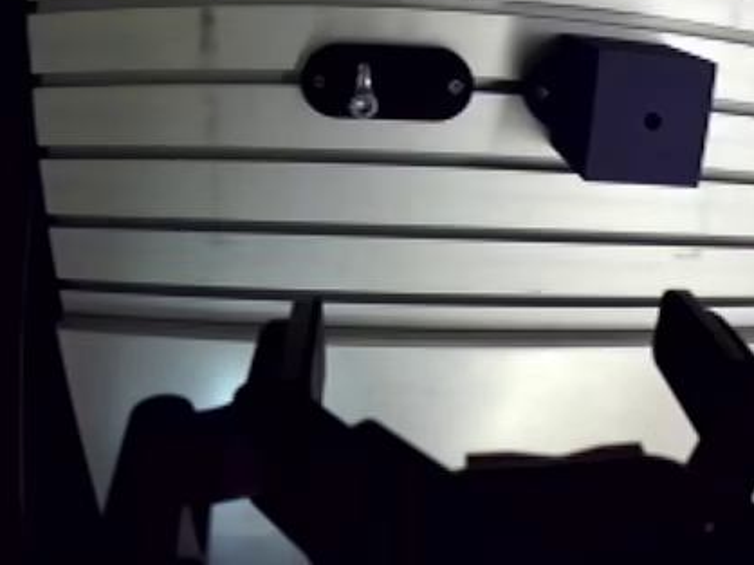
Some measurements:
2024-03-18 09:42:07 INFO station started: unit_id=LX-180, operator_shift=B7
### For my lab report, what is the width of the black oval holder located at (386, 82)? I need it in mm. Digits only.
46

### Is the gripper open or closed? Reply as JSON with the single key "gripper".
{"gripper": "open"}

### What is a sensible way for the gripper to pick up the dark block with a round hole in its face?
Grip it by two opposite sides.

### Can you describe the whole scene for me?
A dark gripper reaches in from the bottom of the view over a pale metallic surface with long parallel grooves. Near the top are a black rounded plate with a small metal piece on it and a dark blue-purple block with a round hole.

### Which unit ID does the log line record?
The log line records the unit ID LX-180.

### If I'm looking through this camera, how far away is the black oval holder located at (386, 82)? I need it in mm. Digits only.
406

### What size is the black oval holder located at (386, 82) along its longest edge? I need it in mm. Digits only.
106

